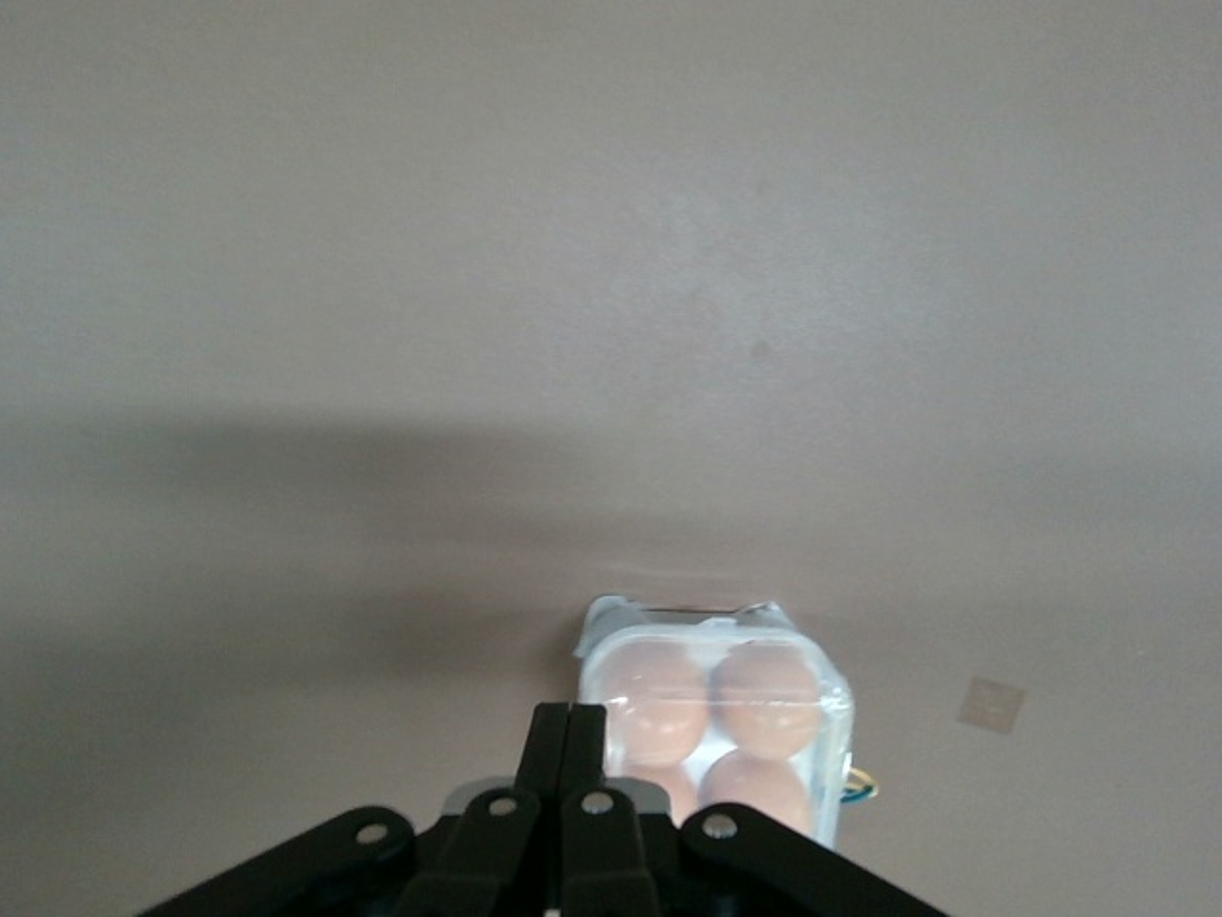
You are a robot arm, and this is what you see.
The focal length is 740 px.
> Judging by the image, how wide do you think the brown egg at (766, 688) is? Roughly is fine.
around 4 centimeters
